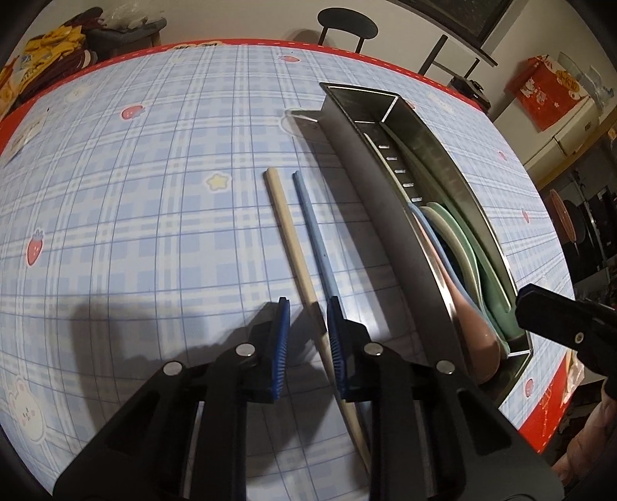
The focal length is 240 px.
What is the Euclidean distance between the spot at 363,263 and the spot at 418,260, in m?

0.038m.

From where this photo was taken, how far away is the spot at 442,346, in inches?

4.7in.

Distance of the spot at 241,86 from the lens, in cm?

20.6cm.

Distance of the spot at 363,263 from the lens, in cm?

15.4cm.

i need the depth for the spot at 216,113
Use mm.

180mm.

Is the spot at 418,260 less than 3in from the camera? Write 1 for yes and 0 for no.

0

